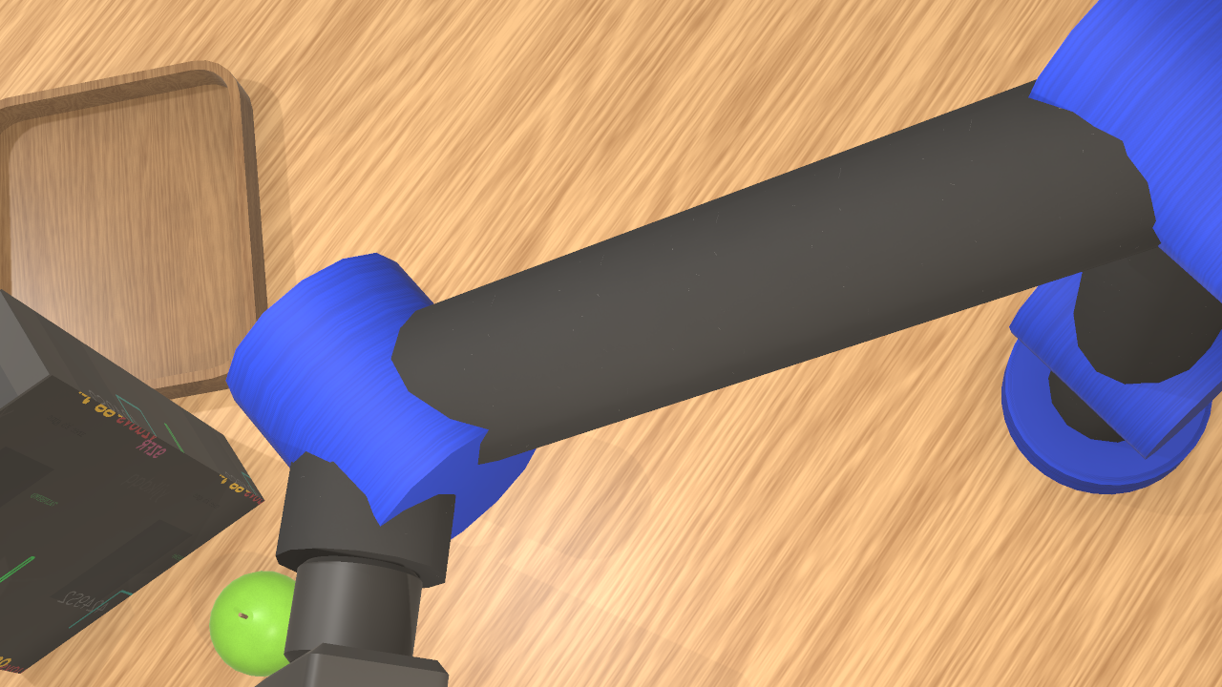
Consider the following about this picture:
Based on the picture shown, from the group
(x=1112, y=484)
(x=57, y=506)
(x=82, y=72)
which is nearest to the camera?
(x=57, y=506)

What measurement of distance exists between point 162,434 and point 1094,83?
58.0 cm

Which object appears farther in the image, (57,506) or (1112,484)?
(1112,484)

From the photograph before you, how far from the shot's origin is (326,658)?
0.59 meters

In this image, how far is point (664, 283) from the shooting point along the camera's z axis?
0.61 meters

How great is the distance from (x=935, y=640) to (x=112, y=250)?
2.048ft

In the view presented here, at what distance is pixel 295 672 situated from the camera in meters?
0.61

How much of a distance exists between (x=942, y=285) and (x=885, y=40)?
0.56m

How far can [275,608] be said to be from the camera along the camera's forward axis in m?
0.99

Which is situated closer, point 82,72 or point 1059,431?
point 1059,431

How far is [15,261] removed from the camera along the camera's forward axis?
1.15 metres

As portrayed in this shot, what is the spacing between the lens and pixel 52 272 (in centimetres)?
113.8

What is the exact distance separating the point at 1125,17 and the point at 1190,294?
16.7cm

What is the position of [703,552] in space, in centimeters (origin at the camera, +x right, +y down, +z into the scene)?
(5.8, 13.3, 101.7)

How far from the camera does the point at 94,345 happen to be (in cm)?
111.7

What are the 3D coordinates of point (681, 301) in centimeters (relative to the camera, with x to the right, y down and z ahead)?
(2.6, -1.6, 60.4)

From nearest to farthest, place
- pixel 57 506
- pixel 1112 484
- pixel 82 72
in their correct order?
pixel 57 506 → pixel 1112 484 → pixel 82 72

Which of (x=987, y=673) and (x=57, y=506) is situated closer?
(x=57, y=506)

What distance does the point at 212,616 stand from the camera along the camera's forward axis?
99.8cm

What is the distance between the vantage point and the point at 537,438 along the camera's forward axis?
65.3cm

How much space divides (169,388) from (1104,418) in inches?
23.66

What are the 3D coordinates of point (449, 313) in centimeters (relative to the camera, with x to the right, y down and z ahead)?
(-6.6, -1.2, 65.6)

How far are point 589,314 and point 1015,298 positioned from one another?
49.8 cm
